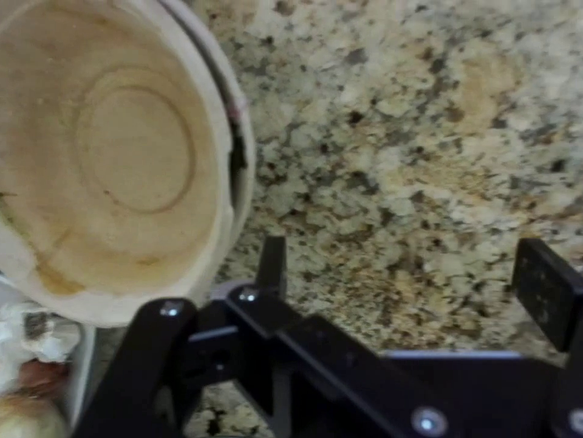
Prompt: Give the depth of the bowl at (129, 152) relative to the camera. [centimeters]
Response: about 34.5 cm

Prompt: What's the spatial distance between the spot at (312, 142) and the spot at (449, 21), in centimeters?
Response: about 11.2 cm

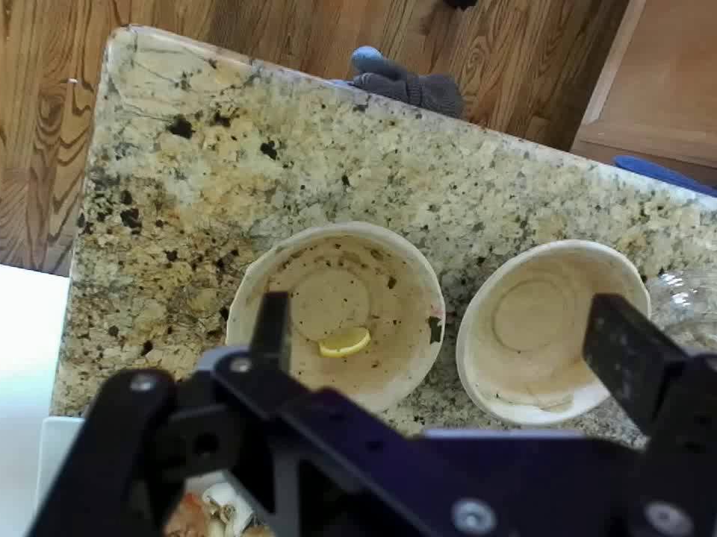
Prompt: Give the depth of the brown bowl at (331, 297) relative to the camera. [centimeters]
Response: about 56.1 cm

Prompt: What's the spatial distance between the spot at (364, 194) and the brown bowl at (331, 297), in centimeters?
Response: about 11.1 cm

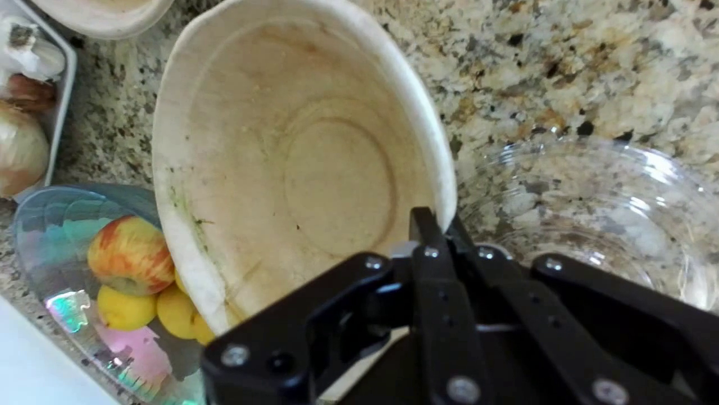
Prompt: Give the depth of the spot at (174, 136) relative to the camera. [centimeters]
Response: about 22.2 cm

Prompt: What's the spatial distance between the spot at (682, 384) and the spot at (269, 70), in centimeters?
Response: about 19.7 cm

